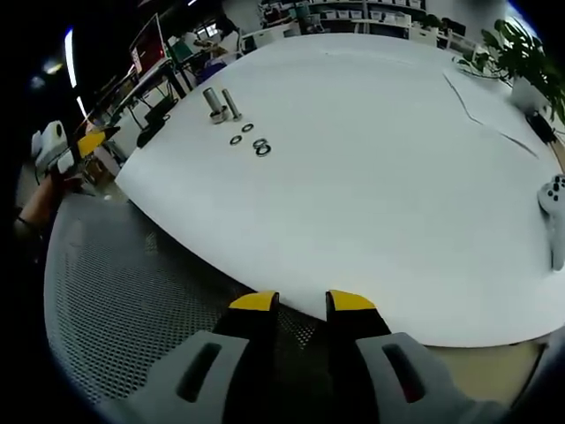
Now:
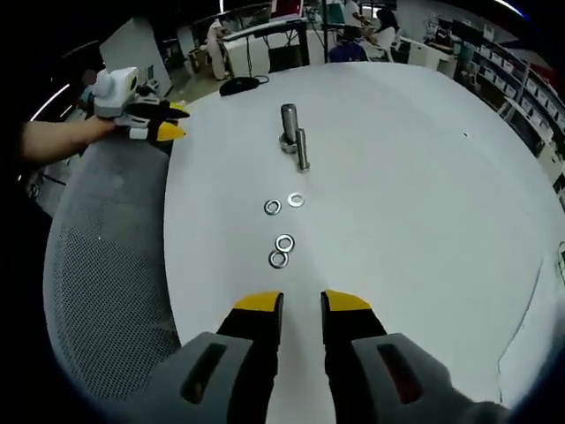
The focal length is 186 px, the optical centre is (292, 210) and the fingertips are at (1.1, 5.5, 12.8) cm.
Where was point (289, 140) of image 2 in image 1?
[218, 112]
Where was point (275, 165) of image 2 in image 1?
[218, 135]
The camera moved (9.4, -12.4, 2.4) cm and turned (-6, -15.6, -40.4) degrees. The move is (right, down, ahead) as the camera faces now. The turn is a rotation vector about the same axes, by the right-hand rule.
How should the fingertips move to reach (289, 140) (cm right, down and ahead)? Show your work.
Same point in image 1: (218, 112)
Lens distortion: significant, but it mostly cancels in the depth
With the camera's turn undone = (218, 112) rotated by (6, 15.6, 40.4) degrees = (355, 80)
Shift in x = 355 - 289 = 66 px
Pixels from centre = 355 - 292 = 63 px
Depth = (focal length · move right - pixels from centre · move ahead) / shift = (186 · 9.4 - 63 · 2.4) / 66 = (1748.4 - 151.2) / 66 = 1597.2 / 66 = 24.2 cm
Right of the camera ≈ -0.5 cm
Down from the camera ≈ -9.6 cm
Offset = (right, down, depth) - fingertips = (-0.5, -9.6, 24.2) - (1.1, 5.5, 12.8) = (-1.6, -15.1, 11.4) cm
Between the fingers? no
